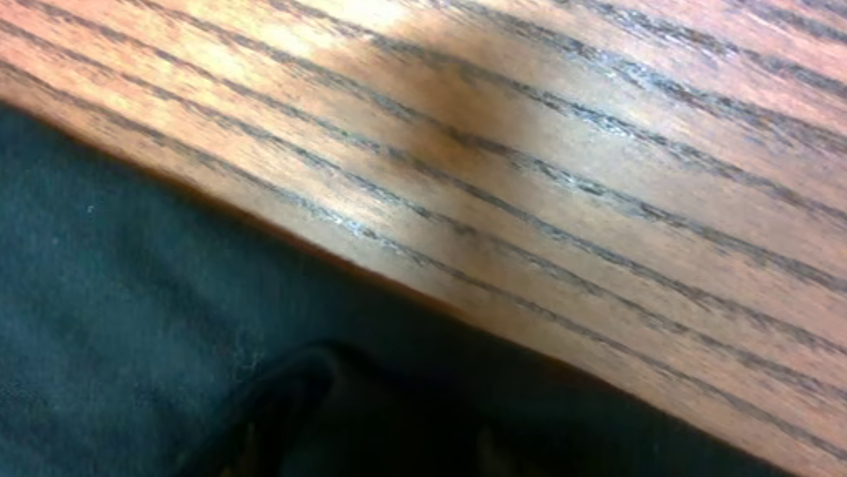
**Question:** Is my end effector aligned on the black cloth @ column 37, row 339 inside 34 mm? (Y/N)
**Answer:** N.

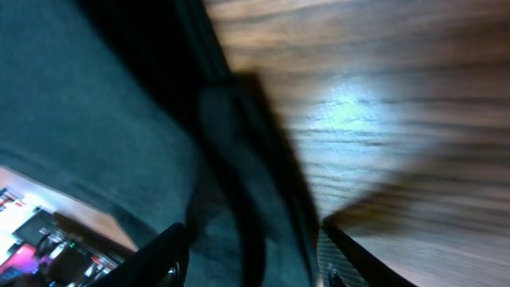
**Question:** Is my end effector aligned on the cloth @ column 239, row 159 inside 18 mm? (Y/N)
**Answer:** N.

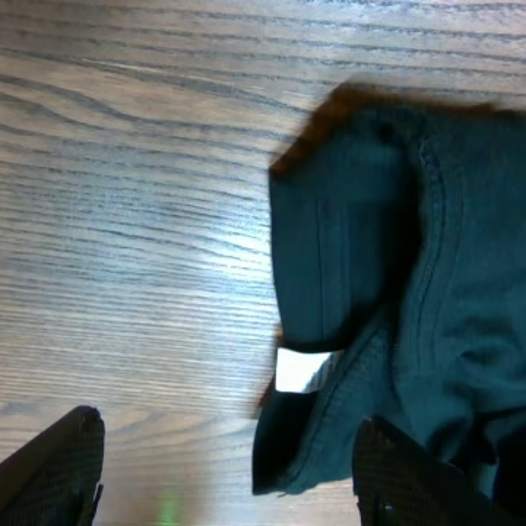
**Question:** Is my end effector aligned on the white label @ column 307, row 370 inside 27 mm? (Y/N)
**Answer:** N.

